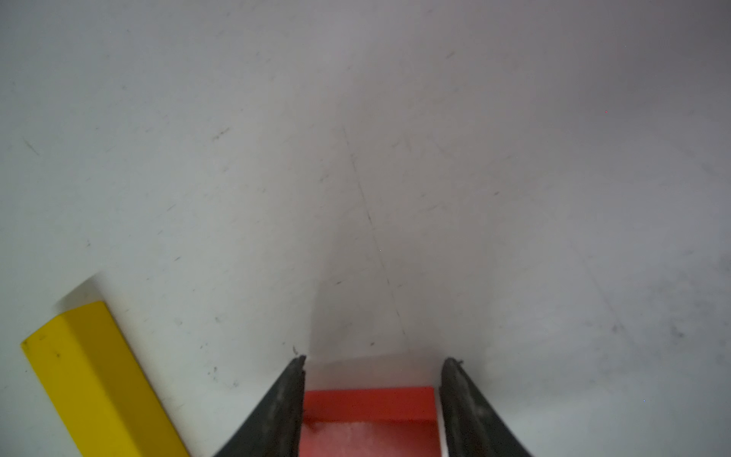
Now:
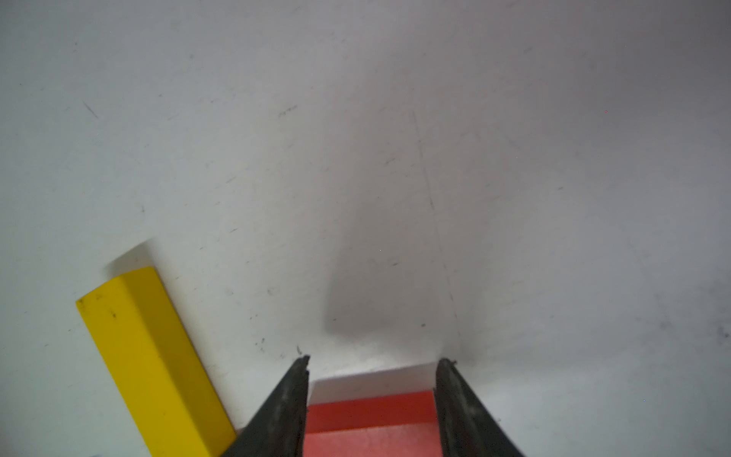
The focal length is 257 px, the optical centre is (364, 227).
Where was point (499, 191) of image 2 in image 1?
[435, 200]
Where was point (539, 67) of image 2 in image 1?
[462, 73]
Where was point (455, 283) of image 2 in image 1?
[401, 299]
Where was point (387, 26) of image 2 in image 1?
[309, 43]
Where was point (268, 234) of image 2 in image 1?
[211, 260]
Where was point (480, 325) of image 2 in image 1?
[429, 340]
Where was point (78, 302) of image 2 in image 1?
[22, 343]
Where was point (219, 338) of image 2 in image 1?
[172, 370]
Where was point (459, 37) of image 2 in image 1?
[380, 48]
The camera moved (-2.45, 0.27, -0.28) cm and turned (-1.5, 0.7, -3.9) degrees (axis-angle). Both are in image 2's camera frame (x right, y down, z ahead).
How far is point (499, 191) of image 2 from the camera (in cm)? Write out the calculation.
Same point in image 1: (435, 200)
Lens distortion: small
Corrected for the turn = (435, 200) rotated by (1.5, -0.7, 3.9) degrees = (434, 198)
Shift in x = 434 - 499 = -65 px
Pixels from centre = 434 - 364 = 70 px
Depth = (focal length * move right - pixels from centre * move ahead) / shift = (257 * (-2.45) - 70 * (-0.28)) / (-65) = (-629.65 - (-19.6)) / (-65) = -610.05 / (-65) = 9.4 cm
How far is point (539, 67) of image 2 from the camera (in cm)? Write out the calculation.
Same point in image 1: (462, 73)
Lens distortion: small, but non-square pixels can throw off triangulation
Estimated depth ≈ 8.6 cm
